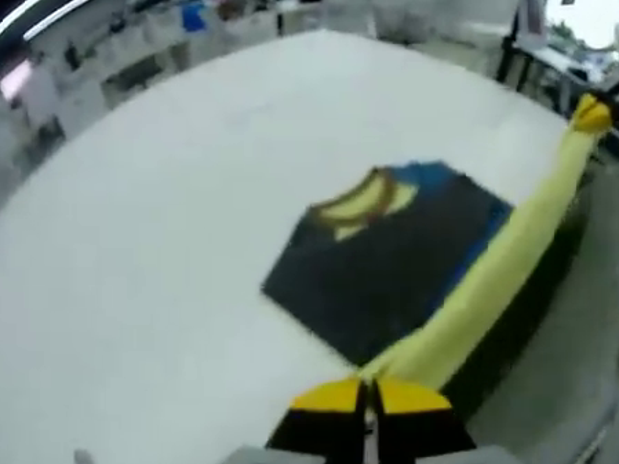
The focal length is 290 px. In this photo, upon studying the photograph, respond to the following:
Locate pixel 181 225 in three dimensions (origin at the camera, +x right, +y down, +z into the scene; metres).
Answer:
(-0.190, -0.013, 0.403)

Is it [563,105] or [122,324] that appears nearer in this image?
[122,324]

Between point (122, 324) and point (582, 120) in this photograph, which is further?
point (122, 324)

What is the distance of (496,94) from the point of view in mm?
639

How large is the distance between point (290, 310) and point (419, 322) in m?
0.13

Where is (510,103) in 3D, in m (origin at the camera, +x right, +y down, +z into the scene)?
(0.518, -0.366, 0.600)

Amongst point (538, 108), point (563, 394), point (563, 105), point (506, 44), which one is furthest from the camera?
point (563, 105)

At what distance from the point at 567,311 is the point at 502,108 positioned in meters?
0.57

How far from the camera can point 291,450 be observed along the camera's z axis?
62mm

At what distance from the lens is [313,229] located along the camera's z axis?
0.37m

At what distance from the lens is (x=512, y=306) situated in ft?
0.86

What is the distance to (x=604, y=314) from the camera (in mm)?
221

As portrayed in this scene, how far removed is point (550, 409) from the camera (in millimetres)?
177

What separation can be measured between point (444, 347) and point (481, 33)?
254.2 centimetres

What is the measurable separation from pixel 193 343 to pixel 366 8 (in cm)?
286.9

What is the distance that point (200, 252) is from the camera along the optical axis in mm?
366

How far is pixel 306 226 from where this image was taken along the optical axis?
0.37 metres

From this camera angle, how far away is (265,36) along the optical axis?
2121 millimetres

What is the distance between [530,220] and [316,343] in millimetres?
219

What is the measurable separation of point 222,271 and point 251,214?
0.310ft

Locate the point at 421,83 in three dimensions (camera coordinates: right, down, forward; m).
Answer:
(0.274, -0.402, 0.664)

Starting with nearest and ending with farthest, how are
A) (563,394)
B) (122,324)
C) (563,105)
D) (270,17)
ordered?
(563,394)
(122,324)
(563,105)
(270,17)

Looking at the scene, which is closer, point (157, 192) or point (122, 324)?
point (122, 324)
